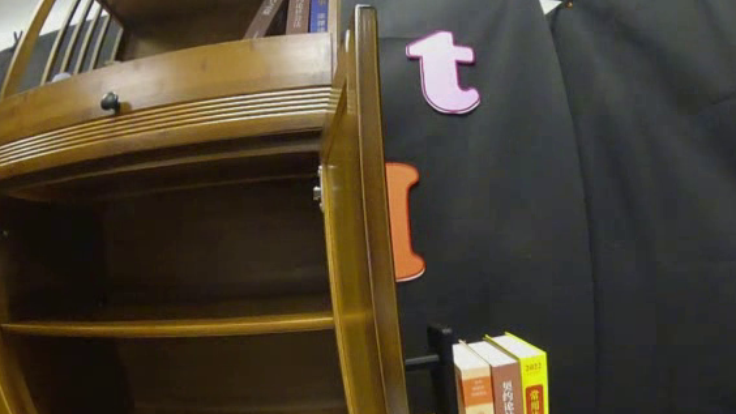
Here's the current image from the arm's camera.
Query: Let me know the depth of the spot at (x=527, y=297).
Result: Approx. 1007 millimeters
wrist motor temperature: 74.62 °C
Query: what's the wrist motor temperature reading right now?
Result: the wrist motor temperature is 74.62 °C.
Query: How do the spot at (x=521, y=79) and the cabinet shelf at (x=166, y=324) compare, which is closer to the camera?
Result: The cabinet shelf at (x=166, y=324)
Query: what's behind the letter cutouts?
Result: a black fabric-like backdrop
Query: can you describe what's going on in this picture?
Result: a brown wooden cabinet with its door swung open fills the left side, and its lower shelves look empty. to the right there's a dark wall covering with a couple of colourful letter cutouts on it. a few books stand upright near the bottom, and some more are up on top of the cabinet.
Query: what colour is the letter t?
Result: pink
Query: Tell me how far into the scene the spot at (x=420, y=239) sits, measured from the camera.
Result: Approx. 1032 millimeters
